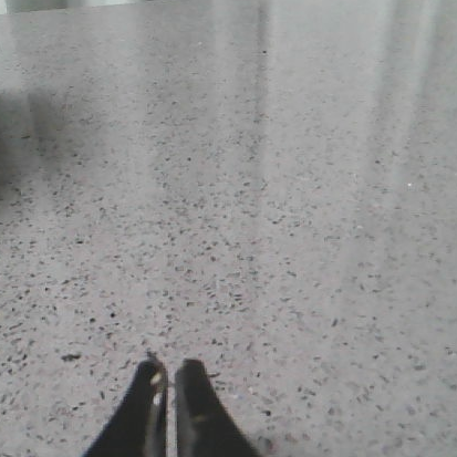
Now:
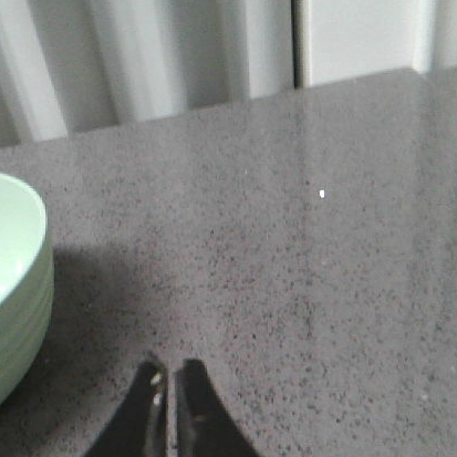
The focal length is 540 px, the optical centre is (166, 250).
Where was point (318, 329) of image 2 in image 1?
[261, 154]
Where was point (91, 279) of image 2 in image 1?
[10, 114]
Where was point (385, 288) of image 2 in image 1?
[339, 126]
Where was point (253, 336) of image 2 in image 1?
[188, 159]
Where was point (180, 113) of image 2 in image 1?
[136, 3]
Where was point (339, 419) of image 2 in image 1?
[276, 222]
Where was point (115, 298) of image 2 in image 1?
[35, 128]
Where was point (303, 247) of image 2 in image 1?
[254, 96]
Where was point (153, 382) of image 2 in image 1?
on the gripper
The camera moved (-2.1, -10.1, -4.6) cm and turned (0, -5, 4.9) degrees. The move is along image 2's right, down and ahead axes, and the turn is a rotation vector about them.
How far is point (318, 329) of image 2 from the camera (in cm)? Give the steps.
Match in image 1: (261, 154)
Lens distortion: small
Corrected for the turn = (261, 154) rotated by (0, 5, -4.9) degrees = (302, 142)
Disparity in y = 142 − 329 = -187 px
Pixels from centre = 142 − 250 = -108 px
Depth = (focal length × move down − pixels from centre × move ahead) ÷ disparity = (540 × (-10.1) − (-108) × (-4.6)) ÷ (-187) = (-5454 − 496.8) ÷ (-187) = -5950.8 ÷ (-187) = 31.8 cm
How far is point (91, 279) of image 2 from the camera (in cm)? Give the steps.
Match in image 1: (10, 114)
Lens distortion: small
Corrected for the turn = (10, 114) rotated by (0, 5, -4.9) degrees = (49, 128)
Disparity in y = 128 − 279 = -151 px
Pixels from centre = 128 − 250 = -122 px
Depth = (focal length × move down − pixels from centre × move ahead) ÷ disparity = (540 × (-10.1) − (-122) × (-4.6)) ÷ (-151) = (-5454 − 561.2) ÷ (-151) = -6015.2 ÷ (-151) = 39.8 cm
